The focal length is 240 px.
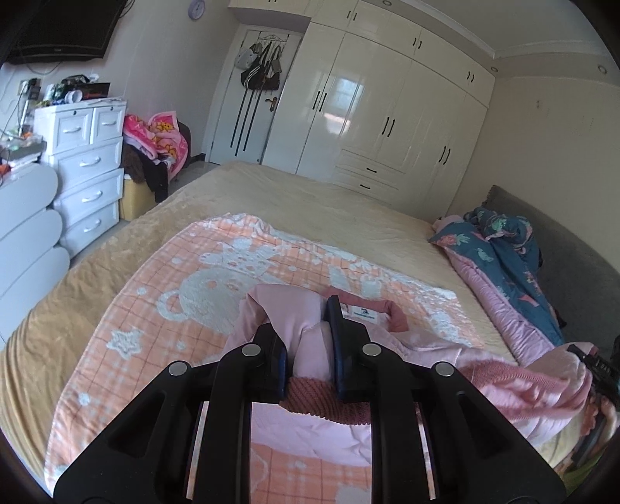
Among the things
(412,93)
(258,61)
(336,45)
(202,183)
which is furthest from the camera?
(258,61)

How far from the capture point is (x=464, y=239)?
1149 millimetres

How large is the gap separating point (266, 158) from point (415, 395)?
2.658m

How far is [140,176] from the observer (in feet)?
3.695

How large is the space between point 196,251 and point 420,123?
265.3cm

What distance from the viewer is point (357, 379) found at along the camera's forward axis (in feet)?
0.224

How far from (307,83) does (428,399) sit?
2.657 meters

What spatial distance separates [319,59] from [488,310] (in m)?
2.578

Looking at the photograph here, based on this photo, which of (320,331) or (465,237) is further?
(465,237)

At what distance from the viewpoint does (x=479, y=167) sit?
2.217 meters

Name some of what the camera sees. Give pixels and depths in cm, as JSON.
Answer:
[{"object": "tan bed", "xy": [318, 209], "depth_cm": 114.8}, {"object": "wardrobe", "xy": [388, 116], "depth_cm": 220.9}, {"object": "orange checked blanket", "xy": [163, 295], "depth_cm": 40.4}]

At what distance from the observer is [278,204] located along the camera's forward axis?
1048mm

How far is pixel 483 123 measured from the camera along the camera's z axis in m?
2.114

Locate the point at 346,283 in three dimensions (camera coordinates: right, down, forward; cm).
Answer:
(10.4, 10.5, 67.2)

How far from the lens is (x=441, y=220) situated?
1.545m

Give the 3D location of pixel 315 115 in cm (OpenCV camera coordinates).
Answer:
(5.6, -138.0, 223.4)

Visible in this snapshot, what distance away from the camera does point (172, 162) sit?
152.2cm

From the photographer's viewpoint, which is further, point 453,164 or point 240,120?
point 240,120
